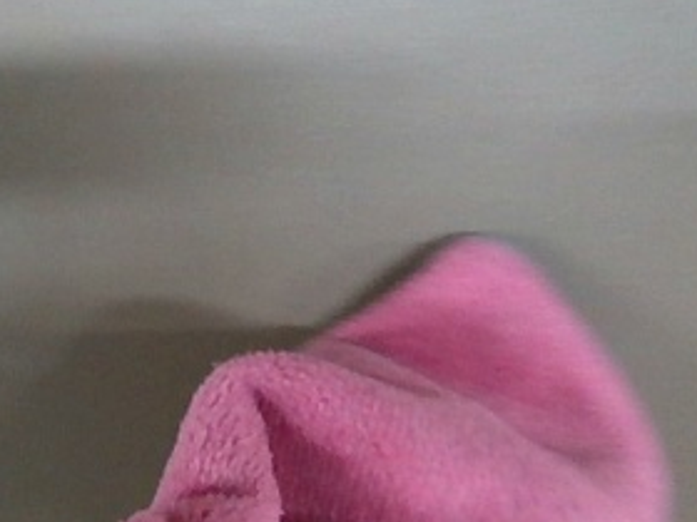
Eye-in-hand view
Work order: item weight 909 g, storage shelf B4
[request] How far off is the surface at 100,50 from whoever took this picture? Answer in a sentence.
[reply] Measured from the camera, the surface at 100,50 is 19.9 centimetres away.
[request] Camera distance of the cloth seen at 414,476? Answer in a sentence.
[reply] The camera depth at the cloth seen at 414,476 is 17.2 centimetres.
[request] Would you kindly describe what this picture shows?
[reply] A pink, fuzzy piece of fabric appears in the lower part of the picture against a plain greyish surface with soft shadows.
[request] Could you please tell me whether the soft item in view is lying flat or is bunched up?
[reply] It is bunched up, with visible folds.
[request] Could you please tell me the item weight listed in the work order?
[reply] 909 g
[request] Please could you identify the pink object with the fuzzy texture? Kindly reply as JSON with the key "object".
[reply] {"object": "cloth"}
